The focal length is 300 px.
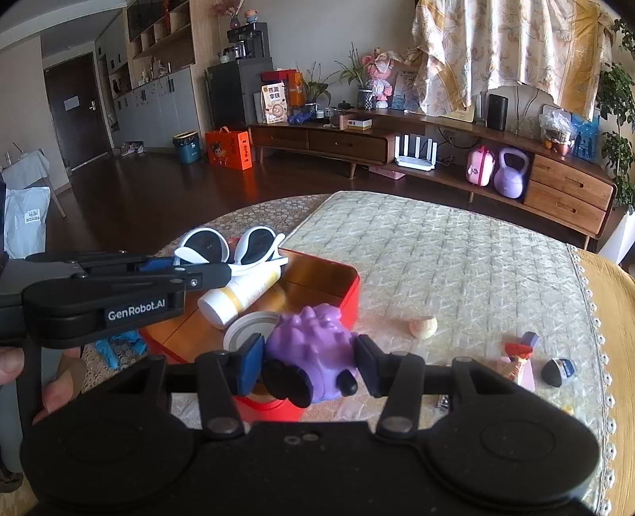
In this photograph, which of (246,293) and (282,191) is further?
(282,191)

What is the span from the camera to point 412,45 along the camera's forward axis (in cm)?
129.9

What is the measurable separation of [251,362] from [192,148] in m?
2.928

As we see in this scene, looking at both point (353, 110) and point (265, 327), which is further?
point (353, 110)

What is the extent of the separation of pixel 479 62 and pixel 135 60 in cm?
399.9

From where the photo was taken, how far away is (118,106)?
10.825 ft

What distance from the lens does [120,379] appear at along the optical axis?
7.1 cm

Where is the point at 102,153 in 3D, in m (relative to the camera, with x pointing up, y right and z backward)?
(1.995, -3.544, -3.788)

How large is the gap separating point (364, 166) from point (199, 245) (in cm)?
201.0

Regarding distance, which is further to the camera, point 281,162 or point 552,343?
point 281,162

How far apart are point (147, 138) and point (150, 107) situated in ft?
1.668

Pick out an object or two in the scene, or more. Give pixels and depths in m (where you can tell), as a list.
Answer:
- purple spiky toy (308,341): 0.129 m
- quilted mat (457,258): 0.422 m
- nail clipper (443,403)
- round white lid (248,328)
- red box (349,285)
- blue glove (109,353): 0.302 m

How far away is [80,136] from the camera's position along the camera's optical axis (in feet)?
10.956

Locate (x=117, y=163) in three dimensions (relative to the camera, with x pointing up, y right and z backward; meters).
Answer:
(1.517, -2.738, -3.302)

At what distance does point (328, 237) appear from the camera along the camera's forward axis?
48.4cm

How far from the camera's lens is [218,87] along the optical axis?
2059 millimetres

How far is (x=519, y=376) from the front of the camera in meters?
0.230

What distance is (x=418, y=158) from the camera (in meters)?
1.661
